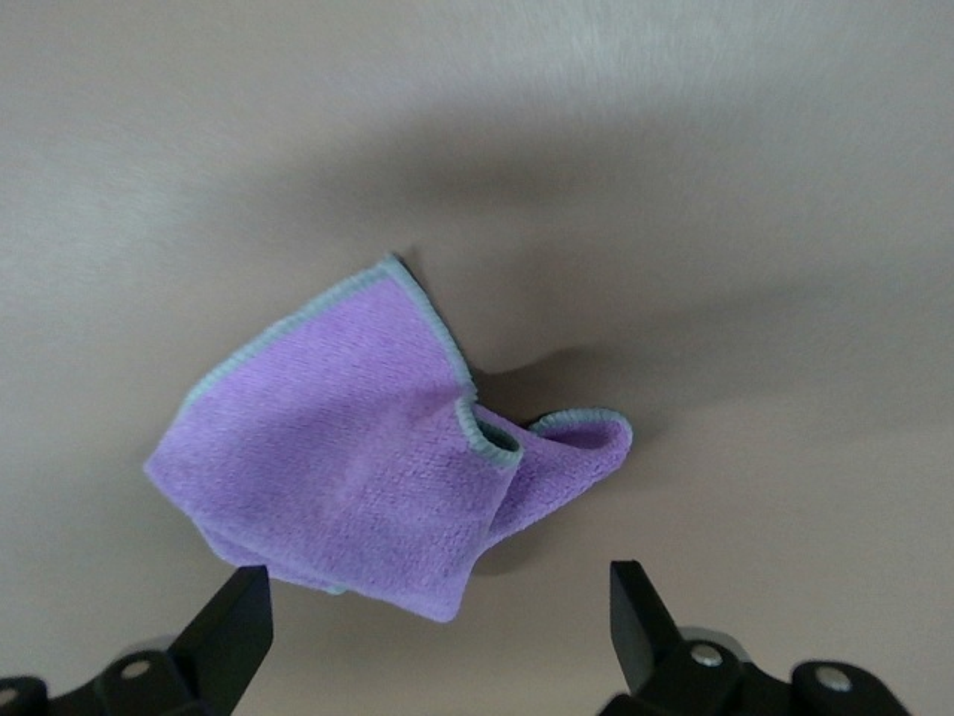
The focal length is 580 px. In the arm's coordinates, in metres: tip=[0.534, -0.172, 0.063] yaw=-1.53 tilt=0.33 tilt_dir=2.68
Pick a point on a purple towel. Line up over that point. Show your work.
Purple towel: pixel (336, 458)
Where the gripper would land: (465, 493)
Error right in the picture: about -0.054 m
Error up in the picture: about -0.004 m
Picture right, in the arm's axes = (cos(yaw), sin(yaw)) = (cos(-1.53), sin(-1.53)) = (0.041, -0.999)
Picture up, in the arm's axes = (-sin(yaw), cos(yaw)) = (0.999, 0.041)
Move = error right * picture right + error up * picture up = -0.054 * (0.041, -0.999) + (-0.004) * (0.999, 0.041) = (-0.006, 0.054) m
New position = tip + move = (0.534, -0.172) + (-0.006, 0.054) = (0.528, -0.118) m
Distance to move = sqrt((-0.006)^2 + 0.054^2) = 0.054 m
Lined up already (within 0.02 m)? 0.054 >= 0.02, so no
